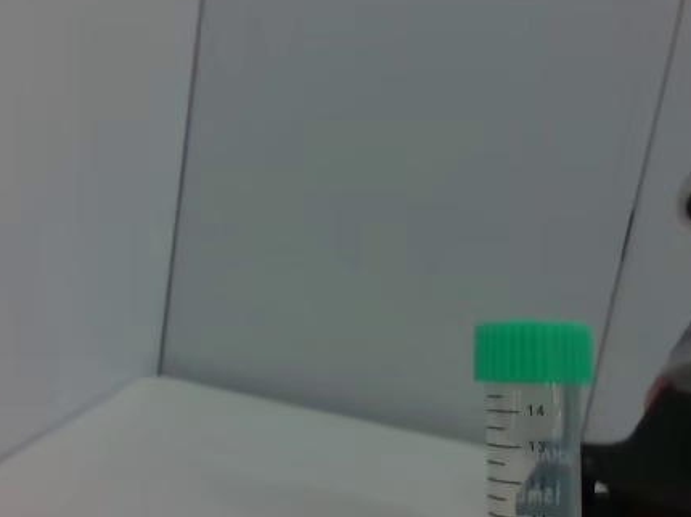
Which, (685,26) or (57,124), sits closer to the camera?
(57,124)

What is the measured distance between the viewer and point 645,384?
83.6cm

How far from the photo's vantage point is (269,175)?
841mm

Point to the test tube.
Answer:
[532,503]

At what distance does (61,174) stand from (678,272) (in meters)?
0.495

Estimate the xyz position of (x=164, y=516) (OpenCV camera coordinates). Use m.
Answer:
(-0.115, 0.164, 0.613)

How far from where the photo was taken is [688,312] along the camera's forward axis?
822 millimetres

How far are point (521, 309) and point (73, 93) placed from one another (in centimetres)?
41.5

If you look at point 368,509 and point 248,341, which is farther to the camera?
point 248,341

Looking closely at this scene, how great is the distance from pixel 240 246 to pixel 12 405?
0.897 feet

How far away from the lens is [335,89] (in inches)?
32.33

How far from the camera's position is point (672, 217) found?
0.809 m

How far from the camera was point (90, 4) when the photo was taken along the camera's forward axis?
2.033 ft

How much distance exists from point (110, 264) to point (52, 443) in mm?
141

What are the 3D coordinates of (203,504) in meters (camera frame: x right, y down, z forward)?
(-0.094, 0.164, 0.638)

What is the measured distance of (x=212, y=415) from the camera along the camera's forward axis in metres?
0.798

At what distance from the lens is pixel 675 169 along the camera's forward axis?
0.803 metres
